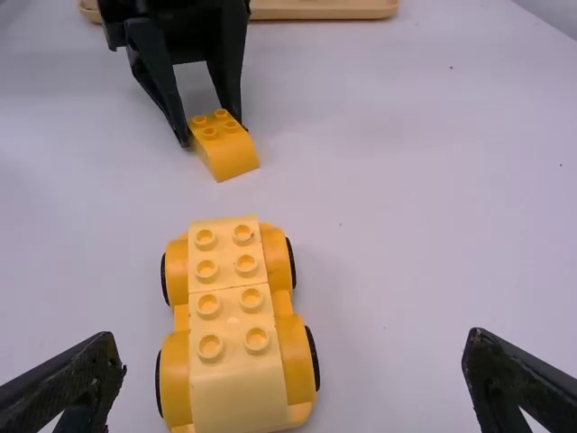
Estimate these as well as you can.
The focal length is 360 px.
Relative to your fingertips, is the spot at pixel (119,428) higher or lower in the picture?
lower
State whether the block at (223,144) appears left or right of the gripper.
left
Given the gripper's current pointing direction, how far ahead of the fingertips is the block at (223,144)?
15.9 cm
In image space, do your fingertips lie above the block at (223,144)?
no
